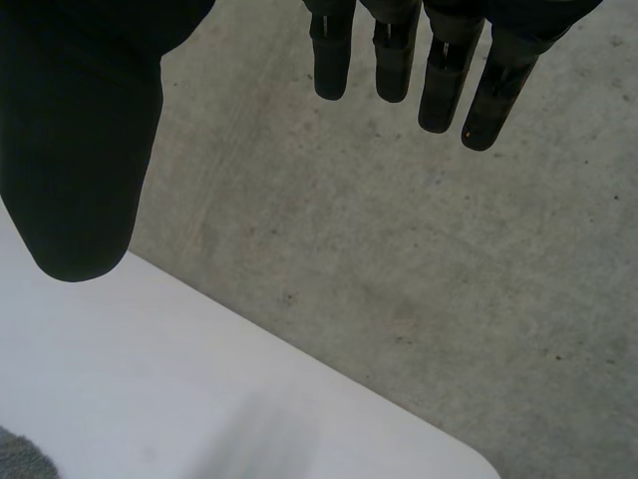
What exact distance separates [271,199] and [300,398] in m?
0.328

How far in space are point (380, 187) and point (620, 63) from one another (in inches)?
14.90

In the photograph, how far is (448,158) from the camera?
24.26 inches

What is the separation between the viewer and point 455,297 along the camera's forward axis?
646 mm

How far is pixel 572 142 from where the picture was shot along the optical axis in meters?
0.580

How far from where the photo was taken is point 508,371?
2.126 ft

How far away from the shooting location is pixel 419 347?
2.194 feet

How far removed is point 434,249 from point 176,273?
464 mm

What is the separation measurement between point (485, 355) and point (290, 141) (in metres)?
0.484

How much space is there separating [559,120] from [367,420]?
0.546 metres

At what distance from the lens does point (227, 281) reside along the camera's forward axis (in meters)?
0.716

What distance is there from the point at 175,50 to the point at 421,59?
1.354ft

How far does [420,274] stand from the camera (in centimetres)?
65.1

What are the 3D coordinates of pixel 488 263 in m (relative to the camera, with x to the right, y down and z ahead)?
(0.278, 0.044, 0.628)

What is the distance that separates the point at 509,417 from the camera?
25.97 inches

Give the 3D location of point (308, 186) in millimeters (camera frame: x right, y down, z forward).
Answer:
(-12, -84, 664)

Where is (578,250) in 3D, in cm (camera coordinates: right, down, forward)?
(40.6, 2.3, 60.1)

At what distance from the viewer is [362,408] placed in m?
0.642
